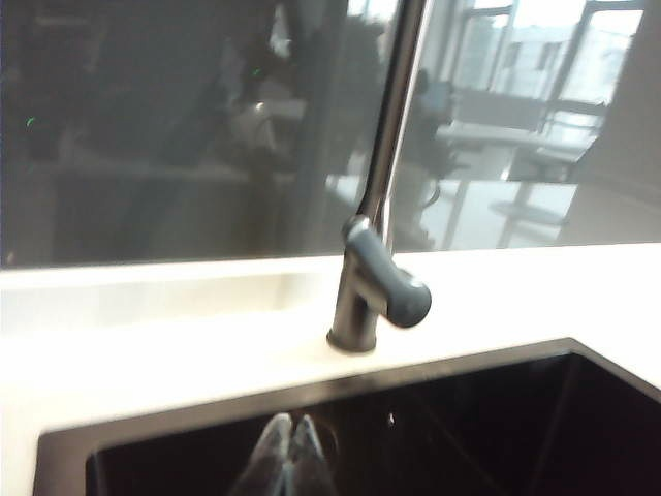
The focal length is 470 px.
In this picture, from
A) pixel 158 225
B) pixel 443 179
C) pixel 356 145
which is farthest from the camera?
pixel 443 179

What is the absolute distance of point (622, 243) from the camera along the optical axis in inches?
29.47

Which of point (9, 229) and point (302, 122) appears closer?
point (9, 229)

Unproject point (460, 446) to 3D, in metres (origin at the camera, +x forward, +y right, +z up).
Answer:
(0.448, 0.115, -0.188)

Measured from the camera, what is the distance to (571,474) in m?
0.490

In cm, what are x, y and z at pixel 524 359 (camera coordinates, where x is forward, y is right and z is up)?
(45.9, 18.0, -10.7)

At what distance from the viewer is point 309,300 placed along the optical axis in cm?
47.6

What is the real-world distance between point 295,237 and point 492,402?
249 millimetres

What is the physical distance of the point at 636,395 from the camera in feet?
1.431

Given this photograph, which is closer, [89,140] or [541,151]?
[89,140]

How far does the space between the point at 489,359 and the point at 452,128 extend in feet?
0.817

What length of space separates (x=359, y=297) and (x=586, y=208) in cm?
44.3

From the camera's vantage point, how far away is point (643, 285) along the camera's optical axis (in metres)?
0.739

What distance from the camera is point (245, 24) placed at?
0.379 meters

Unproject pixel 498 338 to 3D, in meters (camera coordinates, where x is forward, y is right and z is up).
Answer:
(0.501, 0.169, -0.095)

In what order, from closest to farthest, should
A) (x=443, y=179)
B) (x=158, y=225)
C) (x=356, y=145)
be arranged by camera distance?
(x=158, y=225) → (x=356, y=145) → (x=443, y=179)

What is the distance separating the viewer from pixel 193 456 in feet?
1.004

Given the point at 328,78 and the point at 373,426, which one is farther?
the point at 328,78

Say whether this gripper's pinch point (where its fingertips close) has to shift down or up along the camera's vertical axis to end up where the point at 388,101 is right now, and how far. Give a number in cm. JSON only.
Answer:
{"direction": "up", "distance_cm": 15.4}

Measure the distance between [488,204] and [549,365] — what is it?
0.207 metres

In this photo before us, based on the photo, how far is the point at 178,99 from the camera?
37.6cm

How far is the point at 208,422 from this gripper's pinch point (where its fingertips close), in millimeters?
241

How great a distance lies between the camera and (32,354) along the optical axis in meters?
0.352

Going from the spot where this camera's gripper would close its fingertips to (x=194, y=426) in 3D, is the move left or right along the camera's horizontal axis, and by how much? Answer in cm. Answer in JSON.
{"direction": "left", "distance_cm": 8.4}

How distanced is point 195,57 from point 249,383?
25.9 centimetres

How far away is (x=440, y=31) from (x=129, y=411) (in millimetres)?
431

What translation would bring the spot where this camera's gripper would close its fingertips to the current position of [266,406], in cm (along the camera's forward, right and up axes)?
(23.8, -4.2, -7.4)
